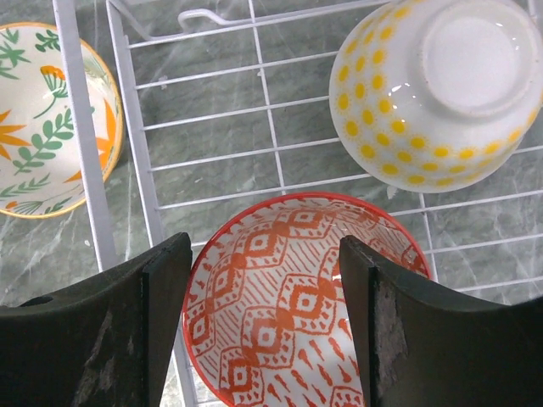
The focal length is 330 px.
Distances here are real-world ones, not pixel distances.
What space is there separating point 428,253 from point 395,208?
4.2cm

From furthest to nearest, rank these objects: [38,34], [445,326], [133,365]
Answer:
[38,34] → [133,365] → [445,326]

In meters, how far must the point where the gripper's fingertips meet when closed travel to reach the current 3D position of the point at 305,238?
0.023

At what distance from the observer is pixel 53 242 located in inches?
10.46

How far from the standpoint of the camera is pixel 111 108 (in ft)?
0.799

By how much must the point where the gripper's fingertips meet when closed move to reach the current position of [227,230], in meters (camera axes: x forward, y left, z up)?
(0.005, 0.020, 0.003)

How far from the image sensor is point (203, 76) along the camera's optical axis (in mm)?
259

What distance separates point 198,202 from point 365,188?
0.128 m

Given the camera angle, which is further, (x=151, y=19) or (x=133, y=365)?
(x=151, y=19)

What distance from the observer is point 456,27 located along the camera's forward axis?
15.3 centimetres

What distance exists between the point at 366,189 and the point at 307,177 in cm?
4.6

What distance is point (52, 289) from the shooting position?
0.875ft

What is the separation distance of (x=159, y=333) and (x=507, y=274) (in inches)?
10.21

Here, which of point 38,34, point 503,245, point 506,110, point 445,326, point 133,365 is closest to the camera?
point 445,326

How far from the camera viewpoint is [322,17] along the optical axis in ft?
0.826

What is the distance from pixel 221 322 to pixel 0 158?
0.206 metres

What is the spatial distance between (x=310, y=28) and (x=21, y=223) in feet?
0.906

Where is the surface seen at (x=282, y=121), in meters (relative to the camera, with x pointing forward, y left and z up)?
(0.255, -0.003, 0.061)

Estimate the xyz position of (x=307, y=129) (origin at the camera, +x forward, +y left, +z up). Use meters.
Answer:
(0.255, -0.023, 0.055)

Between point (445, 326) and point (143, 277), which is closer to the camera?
point (445, 326)

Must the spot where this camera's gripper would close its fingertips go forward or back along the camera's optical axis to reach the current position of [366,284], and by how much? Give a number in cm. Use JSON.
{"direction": "back", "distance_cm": 6.0}

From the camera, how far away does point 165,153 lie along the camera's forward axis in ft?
0.852

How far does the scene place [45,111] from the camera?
251 mm

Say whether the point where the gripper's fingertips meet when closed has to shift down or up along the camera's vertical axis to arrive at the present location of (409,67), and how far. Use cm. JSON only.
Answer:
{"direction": "up", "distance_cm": 8.0}

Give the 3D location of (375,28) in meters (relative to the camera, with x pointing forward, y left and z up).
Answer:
(0.175, -0.052, 0.092)

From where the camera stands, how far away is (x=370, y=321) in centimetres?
8.6

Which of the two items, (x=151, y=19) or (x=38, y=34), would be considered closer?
(x=38, y=34)
